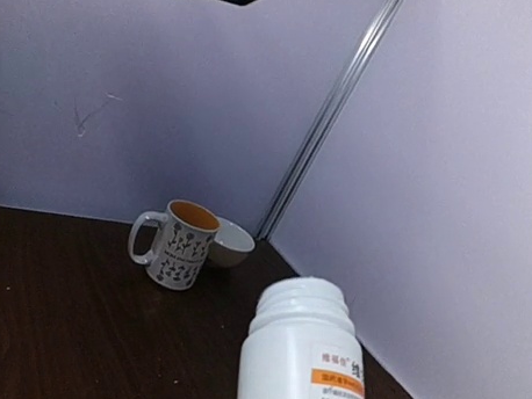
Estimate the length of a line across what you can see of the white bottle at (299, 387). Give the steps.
Real size ≈ 3.0 cm
Opposite edges: (238, 387), (364, 387)
Apparent size = 364 − 238 = 126 px
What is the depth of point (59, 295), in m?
0.453
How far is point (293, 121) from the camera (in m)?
0.871
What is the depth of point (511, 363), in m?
0.575
